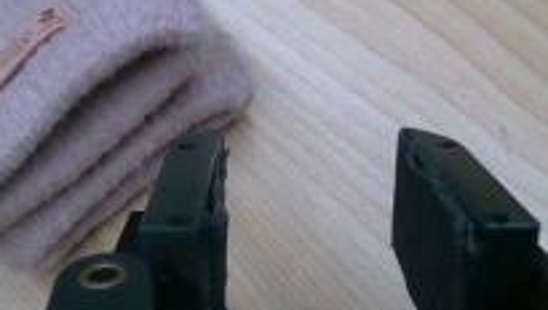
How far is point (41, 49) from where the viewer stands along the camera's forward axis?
130 millimetres

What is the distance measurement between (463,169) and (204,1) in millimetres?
121

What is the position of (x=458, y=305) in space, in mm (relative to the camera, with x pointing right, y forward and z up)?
(23, 74, -19)

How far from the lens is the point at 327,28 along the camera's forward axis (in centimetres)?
17.8

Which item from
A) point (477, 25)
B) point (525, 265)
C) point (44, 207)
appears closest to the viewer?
point (525, 265)

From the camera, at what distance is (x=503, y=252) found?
0.071m

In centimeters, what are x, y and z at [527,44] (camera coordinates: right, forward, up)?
(7.7, 17.5, 3.4)

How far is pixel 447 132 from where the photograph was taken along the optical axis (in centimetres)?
16.3

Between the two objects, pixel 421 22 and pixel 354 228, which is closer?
pixel 354 228

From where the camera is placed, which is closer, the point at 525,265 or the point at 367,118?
the point at 525,265

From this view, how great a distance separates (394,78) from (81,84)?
9.0 cm

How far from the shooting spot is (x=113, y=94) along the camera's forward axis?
0.134 meters

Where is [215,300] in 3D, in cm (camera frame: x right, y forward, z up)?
(-0.8, 7.7, -1.9)

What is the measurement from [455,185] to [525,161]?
0.299 feet

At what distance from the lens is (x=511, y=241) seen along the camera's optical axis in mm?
70

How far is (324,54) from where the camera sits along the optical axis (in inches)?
6.85

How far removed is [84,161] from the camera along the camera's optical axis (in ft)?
0.441

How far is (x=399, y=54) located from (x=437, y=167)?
0.095 meters

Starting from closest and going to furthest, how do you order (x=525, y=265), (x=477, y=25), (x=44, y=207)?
(x=525, y=265) → (x=44, y=207) → (x=477, y=25)

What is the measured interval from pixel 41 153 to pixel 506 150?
0.121m

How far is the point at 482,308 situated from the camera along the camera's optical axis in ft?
0.240

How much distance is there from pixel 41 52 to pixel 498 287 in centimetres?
10.6

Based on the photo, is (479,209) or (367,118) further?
(367,118)
